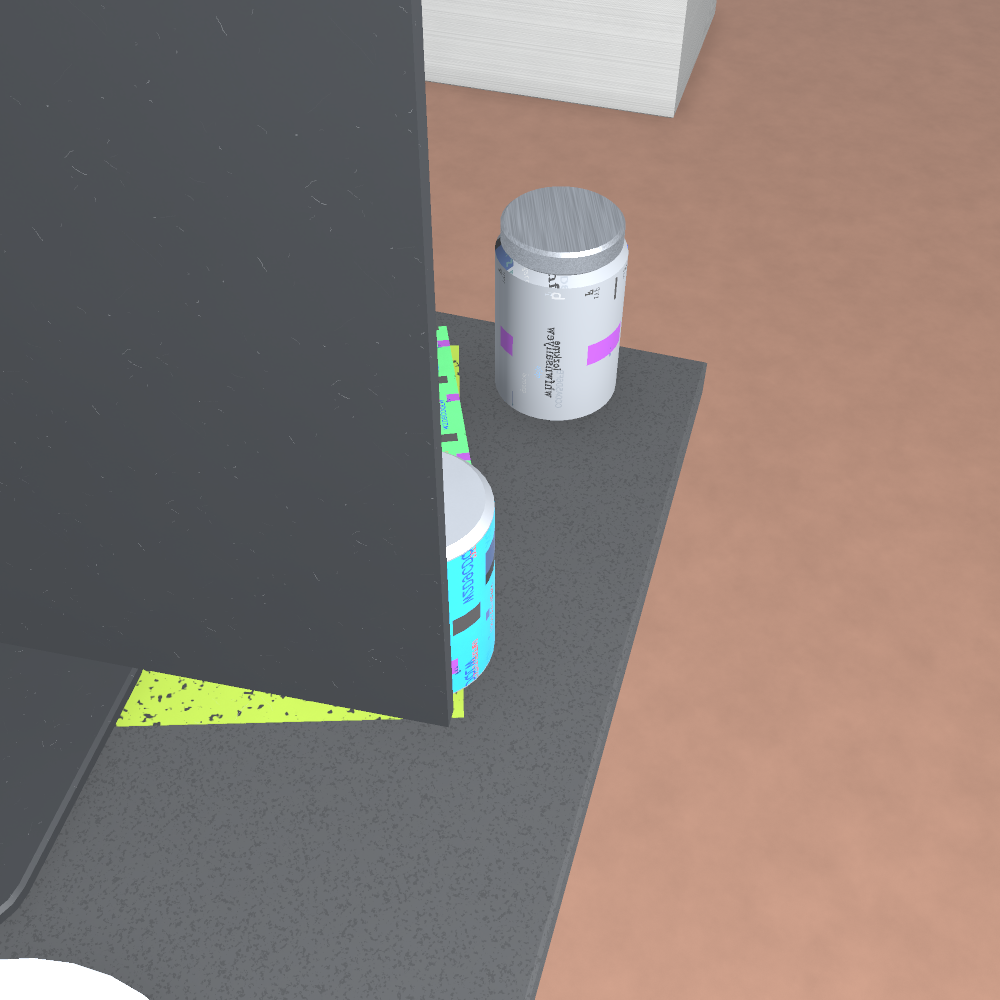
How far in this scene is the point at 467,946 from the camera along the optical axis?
19.88 inches

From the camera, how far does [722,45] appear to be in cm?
254.1

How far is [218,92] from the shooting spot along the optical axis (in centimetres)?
27.4

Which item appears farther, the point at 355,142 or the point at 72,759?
the point at 72,759

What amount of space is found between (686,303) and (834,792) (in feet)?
2.91

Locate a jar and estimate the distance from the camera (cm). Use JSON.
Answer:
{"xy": [559, 302], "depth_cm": 65.9}

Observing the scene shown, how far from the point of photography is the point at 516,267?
0.66 m

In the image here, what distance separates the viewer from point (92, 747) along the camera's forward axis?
56.0cm

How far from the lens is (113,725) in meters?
0.58

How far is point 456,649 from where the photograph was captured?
56.4 cm

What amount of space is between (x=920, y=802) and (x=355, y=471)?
44.13 inches

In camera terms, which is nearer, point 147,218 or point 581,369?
point 147,218

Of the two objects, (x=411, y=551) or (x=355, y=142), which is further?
(x=411, y=551)

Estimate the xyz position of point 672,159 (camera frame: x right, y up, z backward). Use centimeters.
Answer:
(32.4, 64.0, -222.0)

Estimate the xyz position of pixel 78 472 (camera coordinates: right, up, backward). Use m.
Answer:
(-0.138, 0.009, -0.388)

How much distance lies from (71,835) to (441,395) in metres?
0.32

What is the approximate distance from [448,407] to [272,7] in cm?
45.2

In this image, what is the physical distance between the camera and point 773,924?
1203 mm
